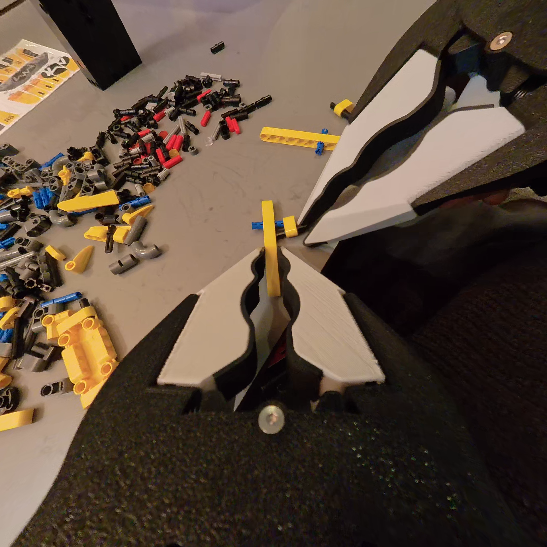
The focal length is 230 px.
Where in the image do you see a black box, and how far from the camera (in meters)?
(89, 38), 0.214 meters

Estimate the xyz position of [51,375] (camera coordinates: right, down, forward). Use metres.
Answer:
(-0.137, 0.063, 0.142)

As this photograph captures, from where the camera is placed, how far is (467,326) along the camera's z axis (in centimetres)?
14.0

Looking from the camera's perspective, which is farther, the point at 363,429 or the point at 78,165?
the point at 78,165

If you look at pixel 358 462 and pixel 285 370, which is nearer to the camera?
pixel 358 462

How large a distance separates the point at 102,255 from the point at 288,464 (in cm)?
18.7

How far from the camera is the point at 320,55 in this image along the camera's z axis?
231 millimetres

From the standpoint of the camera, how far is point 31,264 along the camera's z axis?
0.17 meters

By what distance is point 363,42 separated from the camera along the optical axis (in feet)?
0.76

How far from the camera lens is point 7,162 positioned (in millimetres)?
204

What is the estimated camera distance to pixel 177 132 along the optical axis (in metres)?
0.21

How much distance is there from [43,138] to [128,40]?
0.432 feet

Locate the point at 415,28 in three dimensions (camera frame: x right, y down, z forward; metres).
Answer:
(0.068, -0.118, 0.110)

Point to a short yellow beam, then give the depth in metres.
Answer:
(270, 225), 0.158 metres

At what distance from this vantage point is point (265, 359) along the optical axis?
13.4 cm

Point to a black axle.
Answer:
(345, 116)

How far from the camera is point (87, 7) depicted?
203mm

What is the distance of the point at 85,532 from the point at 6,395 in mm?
165

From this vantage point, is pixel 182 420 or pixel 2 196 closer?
pixel 182 420

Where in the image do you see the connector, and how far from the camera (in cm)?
(290, 226), 15.7 cm

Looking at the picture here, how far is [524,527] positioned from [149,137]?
31.3 centimetres
